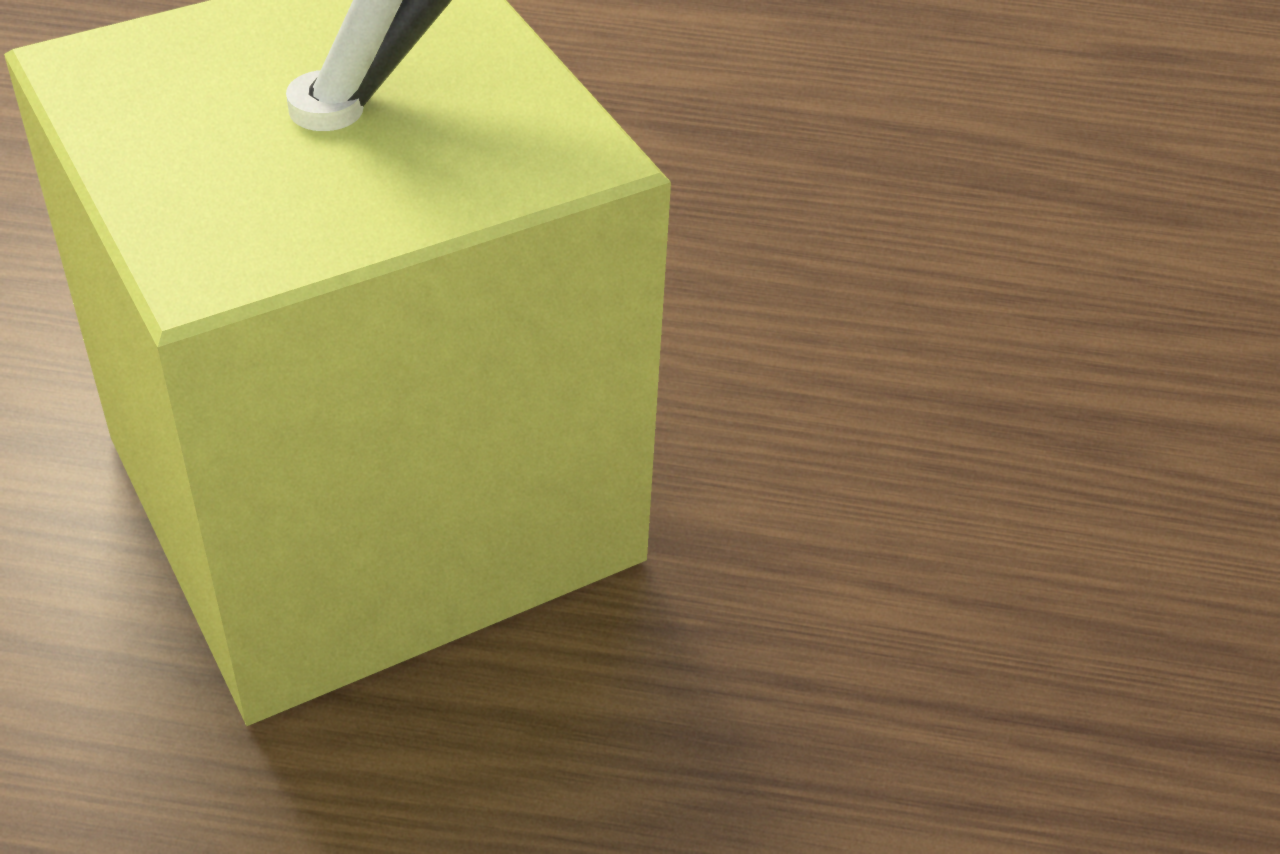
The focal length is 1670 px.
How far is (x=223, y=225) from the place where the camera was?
0.36 metres

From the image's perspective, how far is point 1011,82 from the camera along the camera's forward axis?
65.6cm

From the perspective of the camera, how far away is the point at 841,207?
1.960ft

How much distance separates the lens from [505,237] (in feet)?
1.20

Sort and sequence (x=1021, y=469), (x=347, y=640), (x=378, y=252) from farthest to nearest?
(x=1021, y=469) → (x=347, y=640) → (x=378, y=252)

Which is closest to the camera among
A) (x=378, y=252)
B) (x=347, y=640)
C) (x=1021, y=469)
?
(x=378, y=252)

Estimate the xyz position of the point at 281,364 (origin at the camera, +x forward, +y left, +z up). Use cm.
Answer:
(35.7, 7.7, 1.3)

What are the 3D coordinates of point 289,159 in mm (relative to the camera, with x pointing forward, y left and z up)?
(378, 79, 61)

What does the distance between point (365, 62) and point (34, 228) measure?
0.24 metres

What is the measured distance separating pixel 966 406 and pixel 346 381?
9.15 inches

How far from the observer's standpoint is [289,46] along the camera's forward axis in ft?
1.34

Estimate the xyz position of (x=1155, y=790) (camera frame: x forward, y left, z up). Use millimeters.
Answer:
(434, -134, -95)

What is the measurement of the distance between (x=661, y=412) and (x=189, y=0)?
0.29 meters

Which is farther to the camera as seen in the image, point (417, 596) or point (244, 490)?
point (417, 596)

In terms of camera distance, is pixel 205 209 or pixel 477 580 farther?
pixel 477 580

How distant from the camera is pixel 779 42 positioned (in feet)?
2.20

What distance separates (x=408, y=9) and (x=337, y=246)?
0.200 ft

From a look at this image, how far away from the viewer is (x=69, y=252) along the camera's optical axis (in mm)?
427

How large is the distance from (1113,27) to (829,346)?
0.24 metres

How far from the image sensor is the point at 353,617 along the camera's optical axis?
1.402ft

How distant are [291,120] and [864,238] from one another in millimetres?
254

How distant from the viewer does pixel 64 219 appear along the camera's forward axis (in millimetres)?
411
